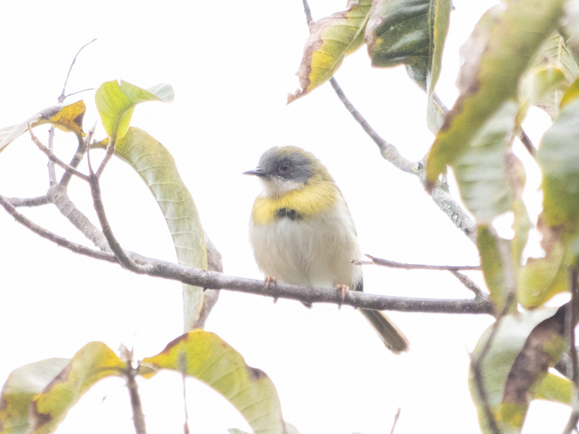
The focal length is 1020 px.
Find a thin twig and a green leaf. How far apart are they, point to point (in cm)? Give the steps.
Thin twig: at (418, 266), depth ≈ 45.3 cm
Green leaf: at (171, 208), depth ≈ 49.7 cm
Gap in the image plane ≈ 11.8 cm
Depth gap = 49.7 − 45.3 = 4.4 cm
Distance = √(gap in the image plane² + depth gap²) = √(11.8² + 4.4²) = 12.6 cm
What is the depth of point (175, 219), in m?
0.496
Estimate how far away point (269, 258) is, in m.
0.704
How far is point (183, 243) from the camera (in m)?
0.499
